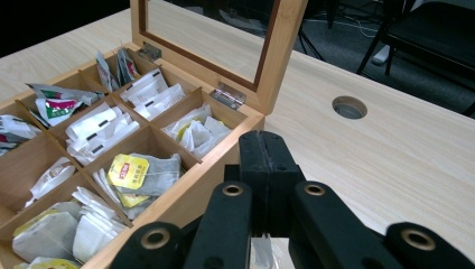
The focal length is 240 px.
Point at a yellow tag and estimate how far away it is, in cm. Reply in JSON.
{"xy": [129, 167], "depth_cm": 21.6}
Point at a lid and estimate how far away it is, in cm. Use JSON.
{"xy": [230, 45], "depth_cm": 25.0}
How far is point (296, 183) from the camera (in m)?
0.080
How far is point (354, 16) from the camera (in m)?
1.906
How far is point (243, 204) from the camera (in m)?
0.065
